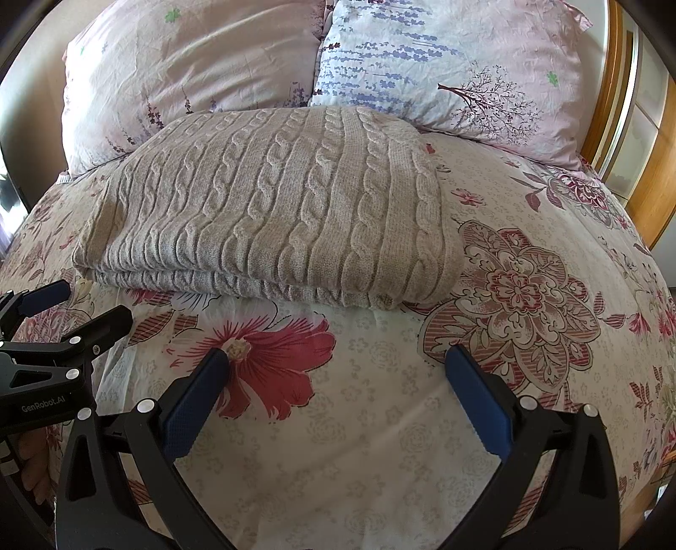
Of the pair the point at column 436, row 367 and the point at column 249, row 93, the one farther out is the point at column 249, row 93.
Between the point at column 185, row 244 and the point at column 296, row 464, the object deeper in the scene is the point at column 185, row 244.
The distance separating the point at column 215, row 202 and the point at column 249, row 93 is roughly 23.8cm.
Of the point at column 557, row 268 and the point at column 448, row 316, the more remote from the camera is the point at column 557, row 268.
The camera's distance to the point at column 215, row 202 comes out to 13.0cm.
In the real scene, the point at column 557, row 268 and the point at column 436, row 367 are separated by 13.6cm, point to point.
